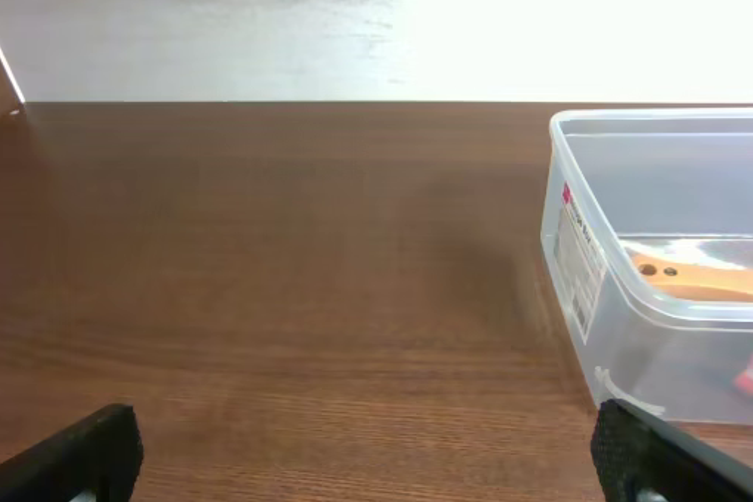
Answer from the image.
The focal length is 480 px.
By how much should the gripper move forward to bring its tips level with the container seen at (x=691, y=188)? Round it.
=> 26 centimetres
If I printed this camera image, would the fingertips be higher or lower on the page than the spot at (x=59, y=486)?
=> higher
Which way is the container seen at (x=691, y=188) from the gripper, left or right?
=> right
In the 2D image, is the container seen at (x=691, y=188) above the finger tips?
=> yes
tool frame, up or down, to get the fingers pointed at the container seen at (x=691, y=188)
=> down
